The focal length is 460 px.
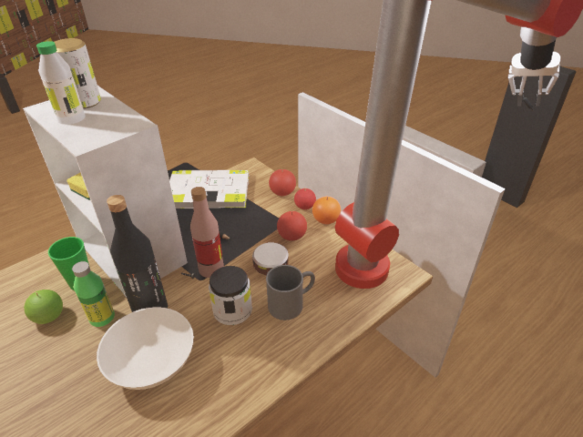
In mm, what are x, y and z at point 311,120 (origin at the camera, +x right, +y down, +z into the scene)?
(67, -318, 1497)

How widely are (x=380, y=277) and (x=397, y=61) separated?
482 millimetres

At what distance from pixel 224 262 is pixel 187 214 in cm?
22.4

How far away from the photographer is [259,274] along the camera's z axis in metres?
1.086

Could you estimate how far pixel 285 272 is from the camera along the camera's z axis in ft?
3.265

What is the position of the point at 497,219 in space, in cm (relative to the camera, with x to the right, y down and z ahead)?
(99.7, 0.7, 222.5)

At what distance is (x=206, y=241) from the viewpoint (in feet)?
3.303

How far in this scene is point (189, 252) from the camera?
114.5 cm

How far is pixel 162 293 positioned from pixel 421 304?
0.856m

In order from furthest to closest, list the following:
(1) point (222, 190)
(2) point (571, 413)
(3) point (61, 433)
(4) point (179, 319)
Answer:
(2) point (571, 413) > (1) point (222, 190) > (4) point (179, 319) > (3) point (61, 433)

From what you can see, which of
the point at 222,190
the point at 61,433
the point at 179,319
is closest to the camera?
the point at 61,433

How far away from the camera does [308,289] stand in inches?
39.91

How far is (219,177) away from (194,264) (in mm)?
340

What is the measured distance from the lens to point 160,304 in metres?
0.974

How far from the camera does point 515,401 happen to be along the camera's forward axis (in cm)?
151.4

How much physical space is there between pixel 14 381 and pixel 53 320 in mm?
137

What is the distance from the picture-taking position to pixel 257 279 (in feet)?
3.520

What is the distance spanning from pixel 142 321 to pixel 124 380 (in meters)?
0.123

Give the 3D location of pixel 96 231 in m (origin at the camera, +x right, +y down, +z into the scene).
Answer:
(-0.506, 0.034, 1.191)

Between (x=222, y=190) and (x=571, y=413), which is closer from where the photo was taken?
(x=222, y=190)

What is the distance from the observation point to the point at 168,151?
273.4 cm

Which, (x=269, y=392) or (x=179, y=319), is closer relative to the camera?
(x=269, y=392)
